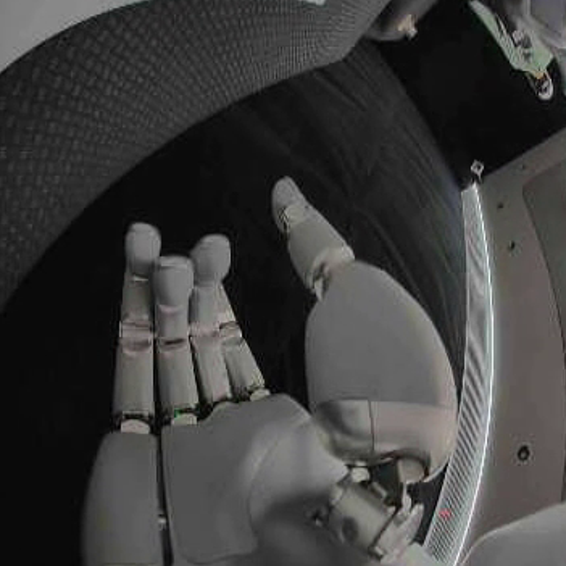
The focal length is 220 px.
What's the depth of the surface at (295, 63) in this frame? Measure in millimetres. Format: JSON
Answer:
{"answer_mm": 341}
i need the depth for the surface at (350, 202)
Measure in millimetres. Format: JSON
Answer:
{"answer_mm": 848}
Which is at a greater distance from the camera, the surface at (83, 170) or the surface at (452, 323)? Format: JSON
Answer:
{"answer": "surface at (452, 323)"}
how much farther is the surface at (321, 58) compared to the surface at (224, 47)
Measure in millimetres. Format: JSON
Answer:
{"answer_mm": 241}
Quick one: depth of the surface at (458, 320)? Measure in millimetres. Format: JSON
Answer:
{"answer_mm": 1322}
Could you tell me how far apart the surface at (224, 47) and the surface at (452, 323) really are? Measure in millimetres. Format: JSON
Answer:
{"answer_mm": 1679}
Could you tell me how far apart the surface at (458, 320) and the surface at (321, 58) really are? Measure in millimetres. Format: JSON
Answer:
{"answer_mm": 1656}
